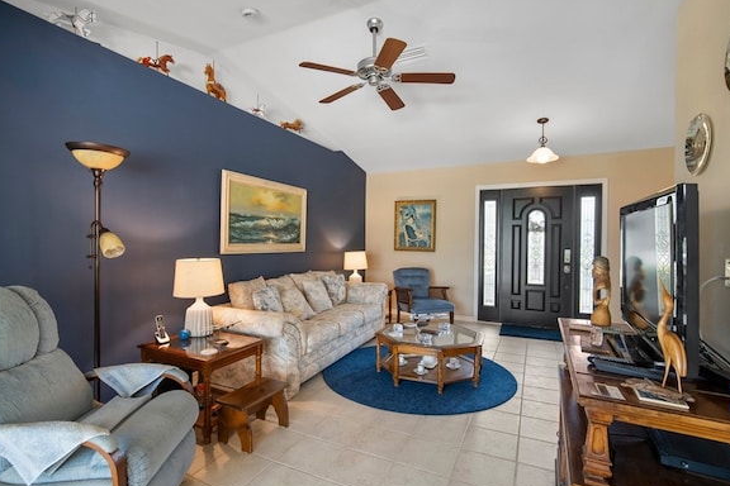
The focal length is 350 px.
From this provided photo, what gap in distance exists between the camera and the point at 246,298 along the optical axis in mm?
3360

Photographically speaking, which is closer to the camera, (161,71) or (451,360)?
(161,71)

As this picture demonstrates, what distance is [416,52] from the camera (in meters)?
2.94

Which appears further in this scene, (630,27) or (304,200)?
(304,200)

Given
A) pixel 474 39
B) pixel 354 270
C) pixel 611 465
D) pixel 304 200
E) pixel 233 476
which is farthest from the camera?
pixel 354 270

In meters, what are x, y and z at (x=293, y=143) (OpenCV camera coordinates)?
(-0.95, -1.30, 4.52)

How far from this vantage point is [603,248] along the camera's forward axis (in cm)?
495

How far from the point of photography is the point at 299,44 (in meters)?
3.16

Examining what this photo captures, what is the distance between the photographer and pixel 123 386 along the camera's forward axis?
6.35 ft

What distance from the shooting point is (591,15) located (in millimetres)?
2771

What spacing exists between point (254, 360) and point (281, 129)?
110 inches

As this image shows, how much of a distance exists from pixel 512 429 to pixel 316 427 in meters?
1.42

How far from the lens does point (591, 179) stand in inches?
198

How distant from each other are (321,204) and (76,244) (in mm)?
3160

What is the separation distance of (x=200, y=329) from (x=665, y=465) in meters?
2.81

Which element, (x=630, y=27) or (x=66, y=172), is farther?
(x=630, y=27)

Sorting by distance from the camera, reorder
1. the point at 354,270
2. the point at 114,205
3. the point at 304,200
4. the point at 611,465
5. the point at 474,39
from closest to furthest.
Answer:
1. the point at 611,465
2. the point at 114,205
3. the point at 474,39
4. the point at 304,200
5. the point at 354,270

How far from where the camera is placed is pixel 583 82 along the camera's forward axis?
359 cm

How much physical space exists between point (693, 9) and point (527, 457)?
2854 millimetres

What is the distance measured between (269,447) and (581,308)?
4.75 meters

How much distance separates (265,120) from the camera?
4.05m

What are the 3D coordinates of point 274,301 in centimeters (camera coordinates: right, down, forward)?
(-92, 60, 344)

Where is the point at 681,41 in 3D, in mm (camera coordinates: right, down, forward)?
(1982, -1266, 2253)
